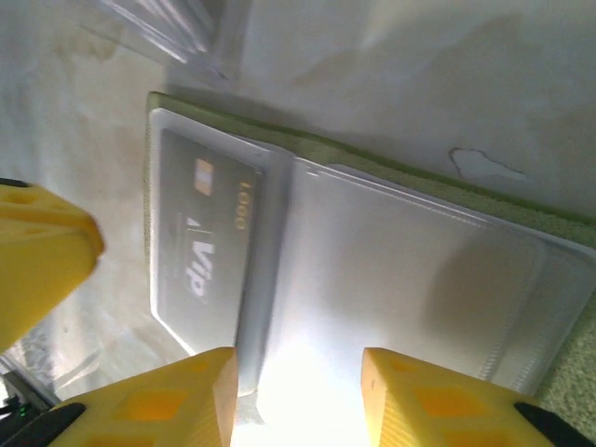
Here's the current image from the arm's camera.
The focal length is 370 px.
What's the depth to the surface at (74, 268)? 11.4 cm.
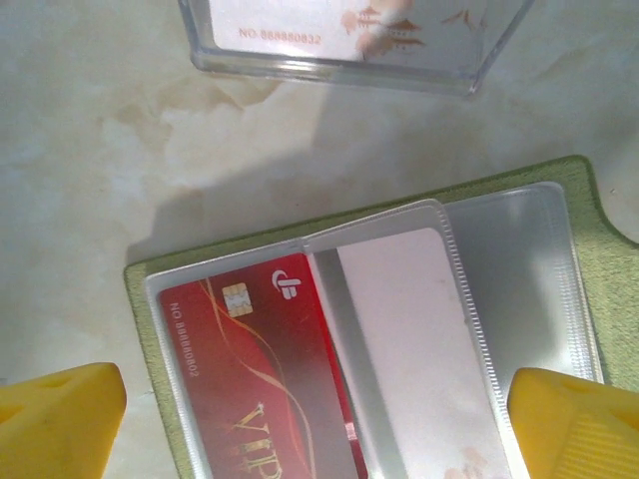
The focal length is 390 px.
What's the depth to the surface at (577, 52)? 14.8 cm.
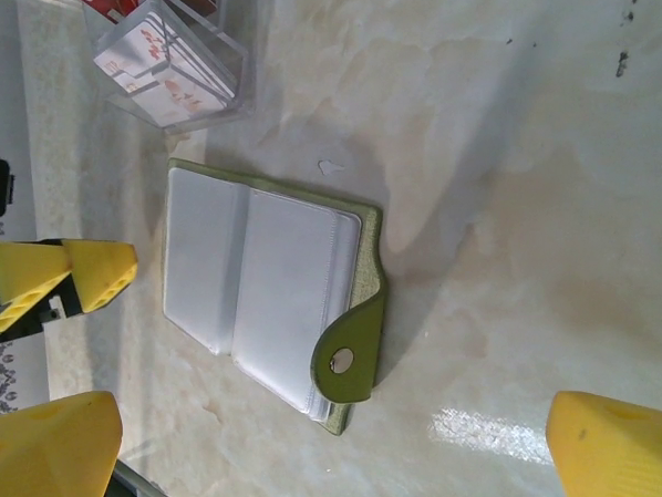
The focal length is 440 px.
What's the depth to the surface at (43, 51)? 58.1 cm.
